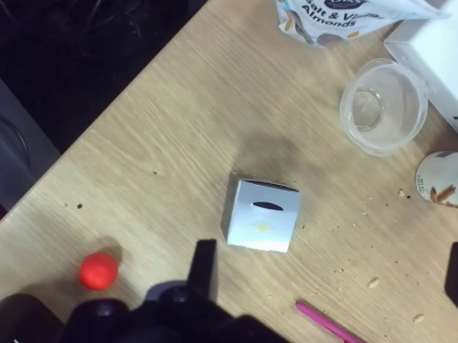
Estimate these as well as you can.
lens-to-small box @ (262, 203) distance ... 0.436 m
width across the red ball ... 0.039 m
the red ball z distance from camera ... 0.454 m
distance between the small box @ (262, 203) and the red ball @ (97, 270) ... 0.191 m
